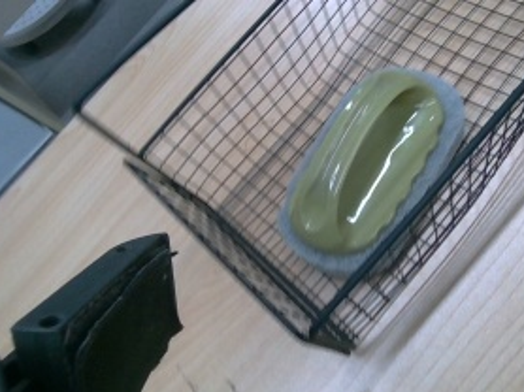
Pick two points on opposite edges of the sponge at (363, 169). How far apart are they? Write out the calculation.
Actual size ~ 13.3 cm
Opposite edges: (298, 252), (438, 77)
Size in the image = sqrt((438 - 298)**2 + (252 - 77)**2) = 224 px
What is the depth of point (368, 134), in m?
0.216
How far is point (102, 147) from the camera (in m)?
0.355
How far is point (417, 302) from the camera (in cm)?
22.5
